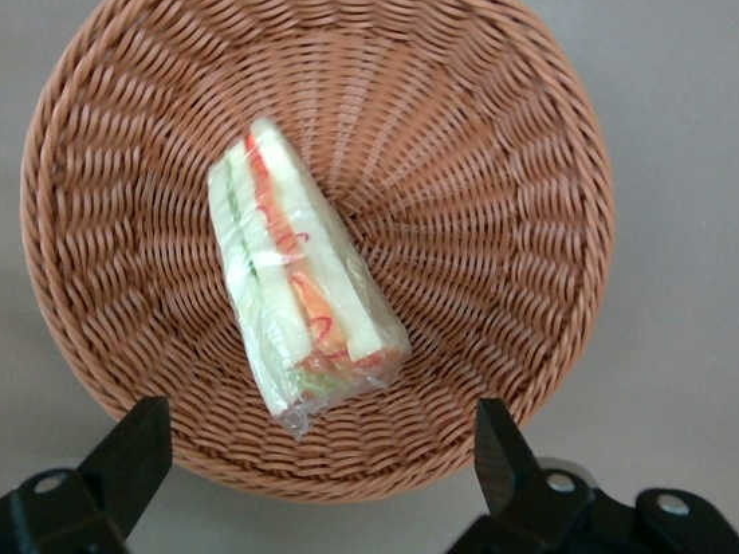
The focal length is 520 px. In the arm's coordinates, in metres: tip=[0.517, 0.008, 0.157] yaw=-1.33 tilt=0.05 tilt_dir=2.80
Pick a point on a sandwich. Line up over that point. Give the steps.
Sandwich: pixel (299, 287)
Spot straight below the gripper: (334, 366)
Offset right in the image: about -0.015 m
Offset up in the image: about 0.024 m
Image right, in the arm's axes = (cos(yaw), sin(yaw)) = (cos(-1.33), sin(-1.33)) = (0.238, -0.971)
Image up, in the arm's axes = (-sin(yaw), cos(yaw)) = (0.971, 0.238)
Move = offset right * image right + offset up * image up = -0.015 * (0.238, -0.971) + 0.024 * (0.971, 0.238) = (0.020, 0.020) m
Target = tip + move = (0.517, 0.008) + (0.020, 0.020) = (0.537, 0.028) m
Length of the move = sqrt(0.020^2 + 0.020^2) = 0.028 m
Lined up to begin with (within 0.02 m)? 0.028 >= 0.02, so no
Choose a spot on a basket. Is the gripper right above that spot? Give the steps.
Basket: pixel (511, 112)
Spot straight below the gripper: (334, 366)
Offset right in the image: about 0.085 m
Offset up in the image: about 0.092 m
Image right, in the arm's axes = (cos(yaw), sin(yaw)) = (cos(-1.33), sin(-1.33)) = (0.238, -0.971)
Image up, in the arm's axes = (-sin(yaw), cos(yaw)) = (0.971, 0.238)
Move = offset right * image right + offset up * image up = 0.085 * (0.238, -0.971) + 0.092 * (0.971, 0.238) = (0.110, -0.061) m
Target = tip + move = (0.517, 0.008) + (0.110, -0.061) = (0.627, -0.053) m
Length of the move = sqrt(0.110^2 + (-0.061)^2) = 0.126 m
Lined up (within 0.02 m)? 0.126 >= 0.02, so no
